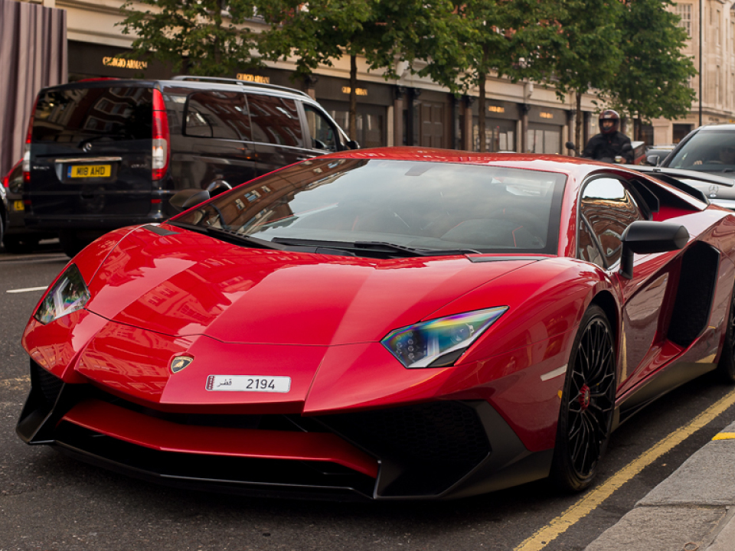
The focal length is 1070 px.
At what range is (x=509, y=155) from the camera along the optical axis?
4.85 m

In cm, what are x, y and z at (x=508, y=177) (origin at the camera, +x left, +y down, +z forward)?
(-58, -41, 438)

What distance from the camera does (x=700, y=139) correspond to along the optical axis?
11008 mm

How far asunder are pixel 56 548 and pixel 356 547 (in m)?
0.84

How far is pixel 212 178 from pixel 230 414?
8619 mm

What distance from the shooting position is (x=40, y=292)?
8970 millimetres

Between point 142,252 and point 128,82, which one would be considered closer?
point 142,252

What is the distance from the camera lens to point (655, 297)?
15.2ft

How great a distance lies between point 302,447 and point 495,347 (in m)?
0.64

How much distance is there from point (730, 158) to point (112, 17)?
646 inches

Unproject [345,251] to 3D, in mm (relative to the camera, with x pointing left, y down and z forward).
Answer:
(77, -86, 3801)

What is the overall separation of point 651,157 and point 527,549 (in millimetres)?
14383

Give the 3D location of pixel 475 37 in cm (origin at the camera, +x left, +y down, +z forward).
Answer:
(-273, -604, 2699)

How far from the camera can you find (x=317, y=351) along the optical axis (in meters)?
3.15

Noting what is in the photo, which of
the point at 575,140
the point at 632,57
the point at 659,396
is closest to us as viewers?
the point at 659,396

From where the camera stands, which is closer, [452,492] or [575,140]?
[452,492]

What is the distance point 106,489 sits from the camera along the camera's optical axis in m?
3.52

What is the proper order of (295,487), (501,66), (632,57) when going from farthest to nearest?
(632,57)
(501,66)
(295,487)

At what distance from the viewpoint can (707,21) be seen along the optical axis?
2853 inches

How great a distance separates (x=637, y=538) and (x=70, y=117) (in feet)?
31.8

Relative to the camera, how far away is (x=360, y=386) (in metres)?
3.04

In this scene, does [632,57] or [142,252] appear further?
[632,57]

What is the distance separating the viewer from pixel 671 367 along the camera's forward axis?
479 cm
